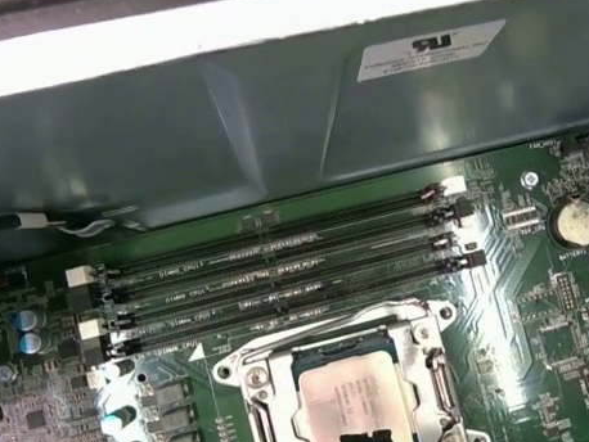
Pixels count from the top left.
the silvery-beige square cpu at (354, 409) depth value = 7.7 inches
larger camera distance the spot at pixel (504, 224) or the spot at pixel (50, 170) = the spot at pixel (504, 224)
the spot at pixel (520, 99) camera range = 6.3 inches
depth at the spot at pixel (206, 413) = 8.0 inches
the spot at pixel (103, 341) depth value = 7.6 inches
